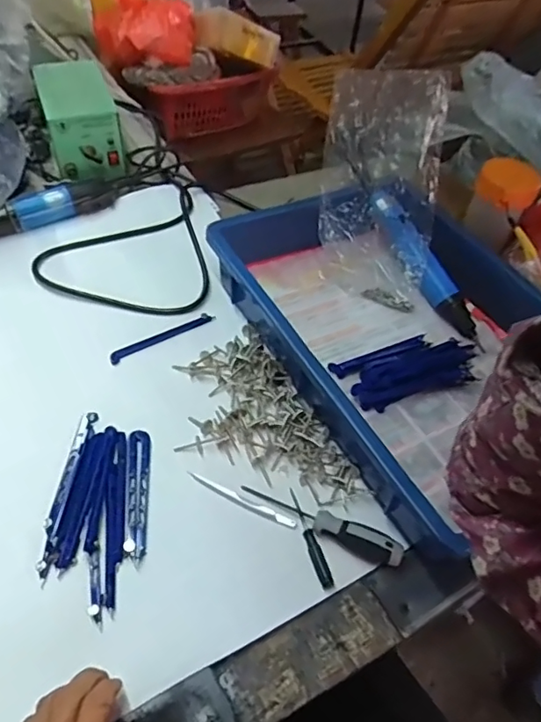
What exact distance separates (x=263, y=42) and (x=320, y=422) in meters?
0.879

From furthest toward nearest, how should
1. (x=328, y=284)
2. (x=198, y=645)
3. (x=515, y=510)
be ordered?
(x=328, y=284), (x=198, y=645), (x=515, y=510)

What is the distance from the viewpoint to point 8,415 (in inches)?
21.65

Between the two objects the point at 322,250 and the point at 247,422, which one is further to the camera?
the point at 322,250

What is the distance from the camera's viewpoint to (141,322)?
2.101 ft

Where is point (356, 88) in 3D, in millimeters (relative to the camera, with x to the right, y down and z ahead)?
(100, -319, 646)

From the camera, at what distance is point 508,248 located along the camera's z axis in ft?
2.337

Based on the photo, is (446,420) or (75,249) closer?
(446,420)

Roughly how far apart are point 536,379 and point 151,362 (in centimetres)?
44.8

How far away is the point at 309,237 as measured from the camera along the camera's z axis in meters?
0.715

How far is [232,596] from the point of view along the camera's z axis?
46.6 cm

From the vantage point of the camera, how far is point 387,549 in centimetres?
45.8

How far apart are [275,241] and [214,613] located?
461 mm

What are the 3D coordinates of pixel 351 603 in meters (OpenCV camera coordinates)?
(0.066, 0.198, 0.451)

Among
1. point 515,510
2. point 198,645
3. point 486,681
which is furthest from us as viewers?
point 486,681

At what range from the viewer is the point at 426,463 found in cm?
53.1

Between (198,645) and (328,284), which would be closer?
(198,645)

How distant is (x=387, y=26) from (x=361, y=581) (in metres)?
1.268

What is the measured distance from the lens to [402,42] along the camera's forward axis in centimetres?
150.8

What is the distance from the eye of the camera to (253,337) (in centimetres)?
62.5

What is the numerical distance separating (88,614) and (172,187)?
0.572m

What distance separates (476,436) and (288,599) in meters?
0.260

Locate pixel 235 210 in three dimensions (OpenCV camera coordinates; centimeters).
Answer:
(-5.1, -22.2, 81.2)
